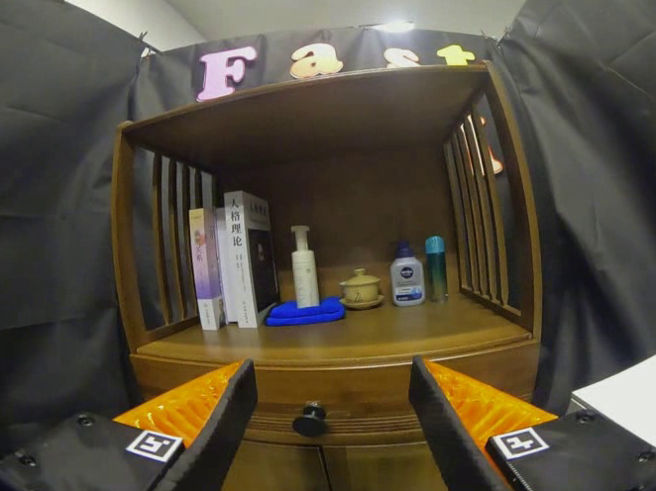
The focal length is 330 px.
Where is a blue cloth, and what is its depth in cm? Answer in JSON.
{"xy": [287, 315], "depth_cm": 54.0}
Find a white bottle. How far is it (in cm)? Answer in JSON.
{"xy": [301, 258], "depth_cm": 60.9}
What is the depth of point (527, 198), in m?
0.319
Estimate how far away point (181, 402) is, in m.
0.097
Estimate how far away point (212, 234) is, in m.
0.549
